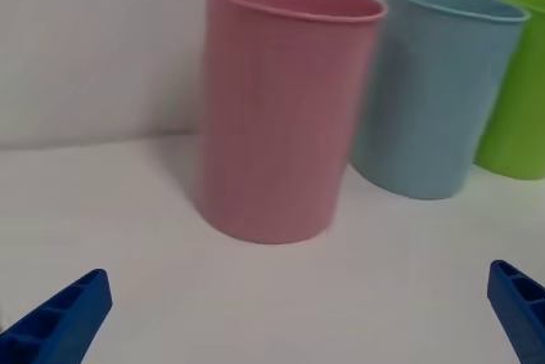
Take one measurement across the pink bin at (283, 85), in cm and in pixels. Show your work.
Actual size ≈ 13.4 cm
Edge pixels: (205, 105), (356, 112)
Size in the image = √((356 - 205)² + (112 - 105)²) = 151 px
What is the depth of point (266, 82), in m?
0.398
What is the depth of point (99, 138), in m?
0.592
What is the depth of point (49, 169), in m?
0.537
